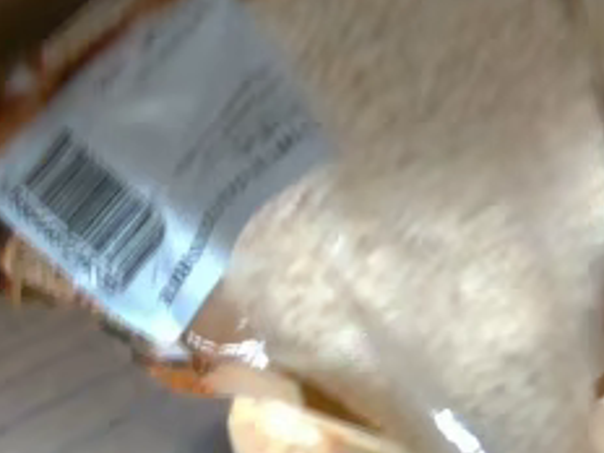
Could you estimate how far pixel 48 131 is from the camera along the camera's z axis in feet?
0.410

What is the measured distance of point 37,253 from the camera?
0.417 feet

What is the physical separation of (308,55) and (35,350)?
3.39 inches

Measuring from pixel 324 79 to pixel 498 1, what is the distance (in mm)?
33

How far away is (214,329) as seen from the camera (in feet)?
0.439

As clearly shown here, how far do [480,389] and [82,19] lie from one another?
0.091 metres

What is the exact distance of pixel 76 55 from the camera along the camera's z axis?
0.129 metres

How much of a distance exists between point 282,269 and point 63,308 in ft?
0.194

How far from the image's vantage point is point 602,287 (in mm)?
156

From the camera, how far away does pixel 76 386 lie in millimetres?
171

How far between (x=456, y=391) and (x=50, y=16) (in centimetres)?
10.3

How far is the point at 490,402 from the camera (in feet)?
0.481

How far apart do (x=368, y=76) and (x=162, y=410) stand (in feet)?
0.273

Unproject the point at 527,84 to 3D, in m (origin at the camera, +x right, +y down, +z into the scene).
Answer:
(0.037, -0.023, 0.142)

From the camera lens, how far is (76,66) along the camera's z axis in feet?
0.419

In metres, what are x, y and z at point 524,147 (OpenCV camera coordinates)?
(0.037, -0.013, 0.144)

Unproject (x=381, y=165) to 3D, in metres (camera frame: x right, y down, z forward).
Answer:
(0.012, -0.009, 0.133)

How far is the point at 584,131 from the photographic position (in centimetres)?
15.0
